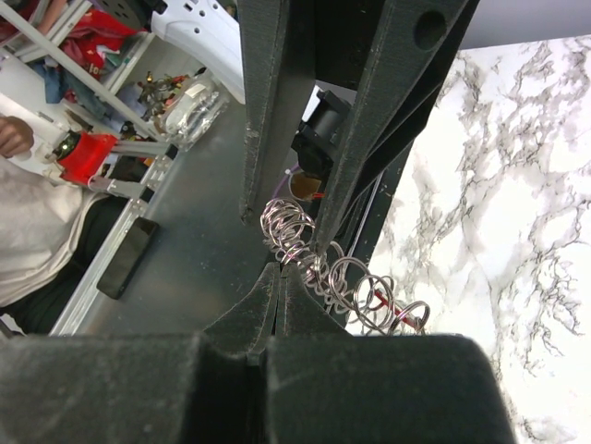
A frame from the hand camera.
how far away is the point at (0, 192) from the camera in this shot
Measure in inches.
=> 33.9 inches
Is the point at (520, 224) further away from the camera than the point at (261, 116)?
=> yes
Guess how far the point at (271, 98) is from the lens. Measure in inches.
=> 4.7 inches
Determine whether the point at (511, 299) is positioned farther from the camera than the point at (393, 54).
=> yes
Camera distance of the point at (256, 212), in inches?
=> 5.5 inches
